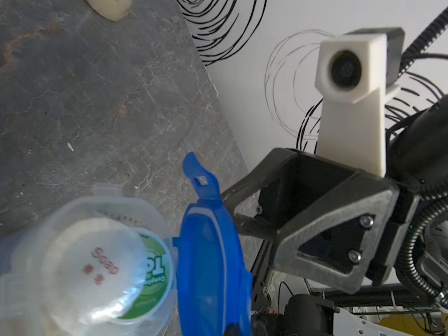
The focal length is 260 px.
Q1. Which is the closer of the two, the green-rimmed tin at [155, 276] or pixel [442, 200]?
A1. The green-rimmed tin at [155, 276]

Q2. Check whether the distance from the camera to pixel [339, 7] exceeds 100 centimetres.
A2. Nope

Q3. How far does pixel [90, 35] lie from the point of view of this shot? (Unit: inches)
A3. 13.2 inches

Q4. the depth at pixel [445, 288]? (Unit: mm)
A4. 209 millimetres

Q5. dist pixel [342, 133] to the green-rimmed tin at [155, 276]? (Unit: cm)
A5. 14.1 centimetres

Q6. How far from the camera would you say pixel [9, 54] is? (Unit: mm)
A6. 257 millimetres

